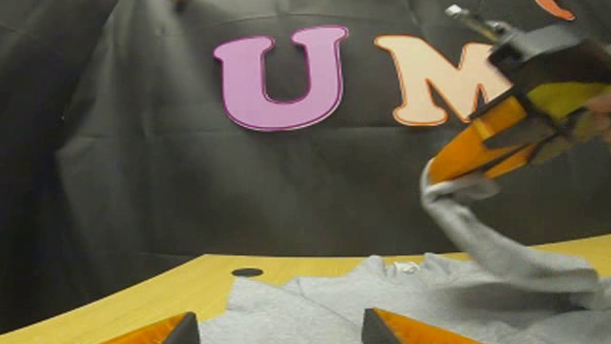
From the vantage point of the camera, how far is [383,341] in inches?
4.61

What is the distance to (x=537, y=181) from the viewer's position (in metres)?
0.630

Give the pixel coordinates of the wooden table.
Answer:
(155, 299)

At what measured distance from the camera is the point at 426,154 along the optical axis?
2.286 ft

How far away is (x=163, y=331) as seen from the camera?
114 millimetres

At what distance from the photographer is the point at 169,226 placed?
0.755 m

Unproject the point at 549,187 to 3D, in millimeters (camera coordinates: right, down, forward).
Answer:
(585, 30, 632)

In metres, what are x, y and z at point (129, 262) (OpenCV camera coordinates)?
(-0.447, 0.261, 0.729)

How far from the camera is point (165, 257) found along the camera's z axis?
0.746 metres

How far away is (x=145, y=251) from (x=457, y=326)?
744 mm

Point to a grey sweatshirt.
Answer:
[548, 319]

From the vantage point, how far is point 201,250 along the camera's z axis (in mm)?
751

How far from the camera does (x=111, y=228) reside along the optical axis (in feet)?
2.395
